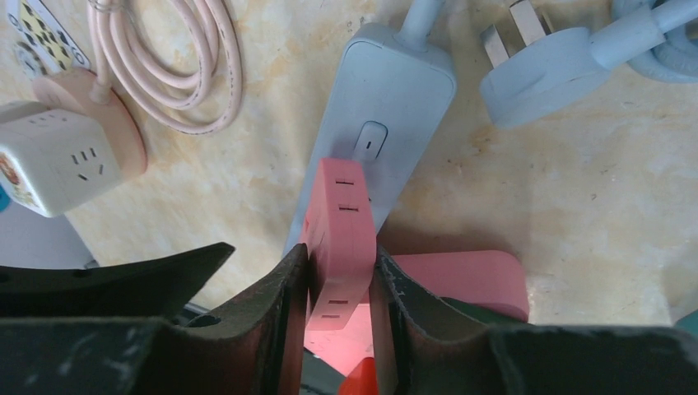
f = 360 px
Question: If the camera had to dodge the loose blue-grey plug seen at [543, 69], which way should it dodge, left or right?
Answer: left

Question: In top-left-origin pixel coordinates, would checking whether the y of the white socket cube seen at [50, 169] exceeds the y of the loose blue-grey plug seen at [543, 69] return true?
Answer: yes

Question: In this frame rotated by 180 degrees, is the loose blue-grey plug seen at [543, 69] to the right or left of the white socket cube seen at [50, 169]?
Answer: left

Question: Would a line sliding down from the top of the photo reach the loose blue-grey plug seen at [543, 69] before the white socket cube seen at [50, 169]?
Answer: yes

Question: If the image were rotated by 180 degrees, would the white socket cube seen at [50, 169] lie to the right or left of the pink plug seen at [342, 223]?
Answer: right

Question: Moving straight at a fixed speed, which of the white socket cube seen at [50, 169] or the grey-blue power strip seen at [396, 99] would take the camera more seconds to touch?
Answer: the white socket cube

